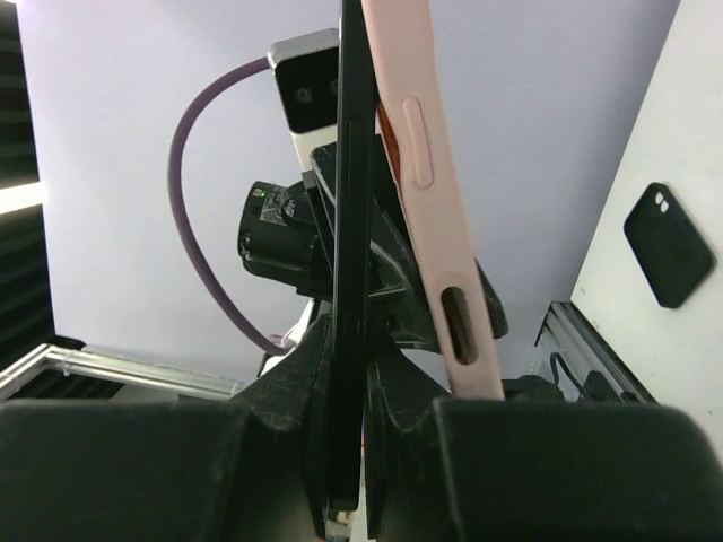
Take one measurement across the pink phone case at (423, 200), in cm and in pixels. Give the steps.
True size ~ 1.3 cm
Opposite edges: (402, 205), (460, 193)
Apparent size = sqrt((460 - 402)**2 + (205 - 193)**2) = 59 px
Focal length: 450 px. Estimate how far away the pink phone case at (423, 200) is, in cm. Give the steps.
Distance = focal length * true size / apparent size = 450 * 1.3 / 59 = 9.9 cm
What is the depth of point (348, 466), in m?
0.108
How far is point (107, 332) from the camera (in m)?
0.848
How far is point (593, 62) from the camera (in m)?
0.625
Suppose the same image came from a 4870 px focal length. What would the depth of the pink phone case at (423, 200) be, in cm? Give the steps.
Distance = focal length * true size / apparent size = 4870 * 1.3 / 59 = 107.3 cm
